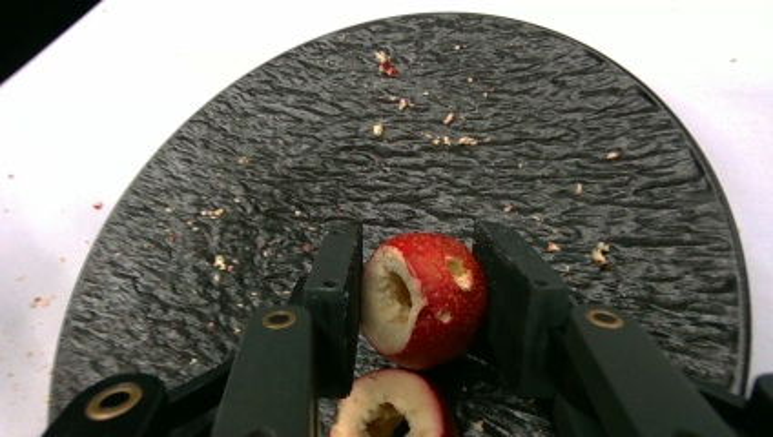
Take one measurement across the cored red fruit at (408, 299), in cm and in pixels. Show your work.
True span ≈ 2.6 cm
Edge pixels: (364, 298), (486, 302)
Span in pixels = √((486 − 364)² + (302 − 298)²) = 122 px
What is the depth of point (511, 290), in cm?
7.4
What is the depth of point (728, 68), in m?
0.134
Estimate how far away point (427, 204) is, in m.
0.134
